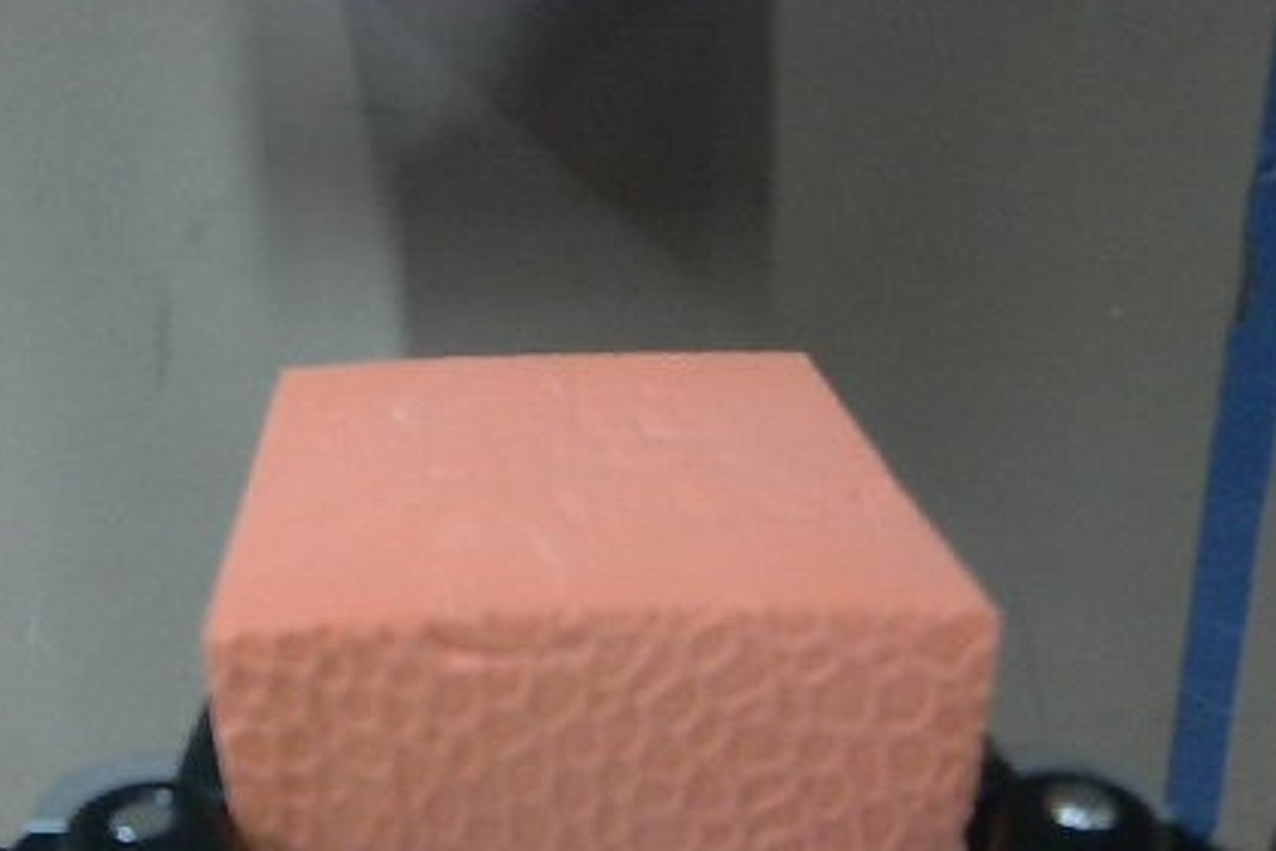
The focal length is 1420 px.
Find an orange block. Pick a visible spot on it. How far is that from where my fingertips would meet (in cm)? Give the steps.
Where the fingertips would meet: pixel (570, 669), depth ~ 15.9 cm
Orange block: pixel (603, 654), depth ~ 10.7 cm
Forward = object depth - fingertip depth = 10.7 - 15.9 = -5.2 cm
Right of the fingertips ~ -0.1 cm
Down from the fingertips ~ -1.4 cm
Straight-line distance = sqrt(forward**2 + right**2 + down**2) = sqrt((-5.2)**2 + (-0.1)**2 + (-1.4)**2) = 5.4 cm
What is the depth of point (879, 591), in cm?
11.0
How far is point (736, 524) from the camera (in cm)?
12.1
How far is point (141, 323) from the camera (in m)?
0.238
